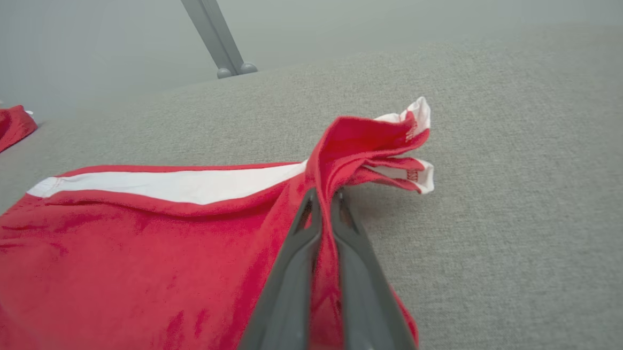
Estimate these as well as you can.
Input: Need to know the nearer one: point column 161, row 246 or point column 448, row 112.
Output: Point column 161, row 246.
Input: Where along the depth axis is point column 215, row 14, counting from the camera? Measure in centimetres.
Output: Approx. 56.7 cm.
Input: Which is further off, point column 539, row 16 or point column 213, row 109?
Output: Point column 539, row 16.
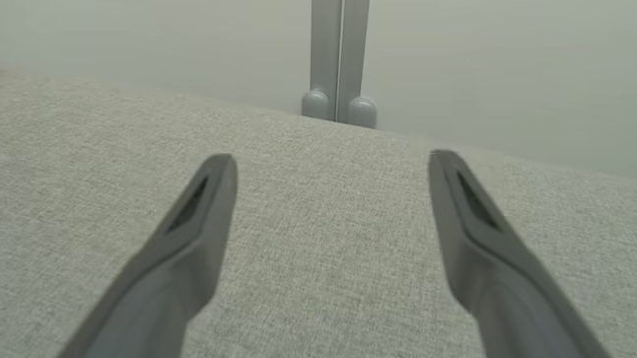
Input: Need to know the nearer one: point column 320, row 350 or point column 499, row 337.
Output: Point column 499, row 337.
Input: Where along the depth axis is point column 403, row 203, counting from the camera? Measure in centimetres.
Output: Approx. 26.0 cm.
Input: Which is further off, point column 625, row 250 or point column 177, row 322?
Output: Point column 625, row 250.
